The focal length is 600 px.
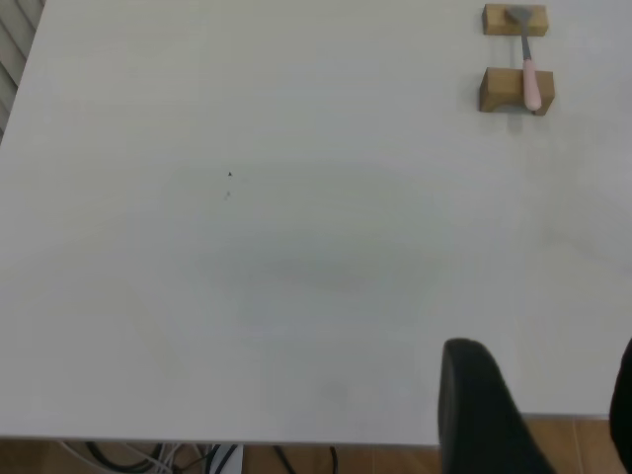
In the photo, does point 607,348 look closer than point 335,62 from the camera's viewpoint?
Yes

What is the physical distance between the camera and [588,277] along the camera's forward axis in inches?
19.90

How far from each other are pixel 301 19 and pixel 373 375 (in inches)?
15.02

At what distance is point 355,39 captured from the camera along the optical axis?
62.4 cm

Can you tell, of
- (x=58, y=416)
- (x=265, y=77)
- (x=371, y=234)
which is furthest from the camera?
(x=265, y=77)

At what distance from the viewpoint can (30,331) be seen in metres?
0.489

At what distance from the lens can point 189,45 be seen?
2.040ft

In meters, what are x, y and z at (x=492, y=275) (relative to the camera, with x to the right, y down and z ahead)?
(0.142, 0.026, 0.507)

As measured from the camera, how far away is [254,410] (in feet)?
1.510

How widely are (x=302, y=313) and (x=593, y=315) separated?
0.769ft

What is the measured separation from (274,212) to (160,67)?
204 millimetres

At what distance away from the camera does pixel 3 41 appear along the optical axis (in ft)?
2.011

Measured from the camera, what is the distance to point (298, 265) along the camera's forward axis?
51.3 centimetres

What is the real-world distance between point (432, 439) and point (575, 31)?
1.447 feet

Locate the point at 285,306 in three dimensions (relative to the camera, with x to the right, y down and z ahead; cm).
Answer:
(-3.0, 5.2, 49.7)

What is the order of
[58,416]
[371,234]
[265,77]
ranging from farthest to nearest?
1. [265,77]
2. [371,234]
3. [58,416]

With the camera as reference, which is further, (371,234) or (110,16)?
(110,16)

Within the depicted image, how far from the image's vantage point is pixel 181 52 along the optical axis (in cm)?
61.8

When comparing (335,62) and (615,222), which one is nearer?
(615,222)

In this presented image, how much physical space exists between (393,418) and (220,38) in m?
0.414

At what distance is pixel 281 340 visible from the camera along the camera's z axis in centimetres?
48.4

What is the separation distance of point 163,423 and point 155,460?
24.47 inches

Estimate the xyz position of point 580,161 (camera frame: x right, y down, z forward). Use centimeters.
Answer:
(23.4, -7.5, 55.6)
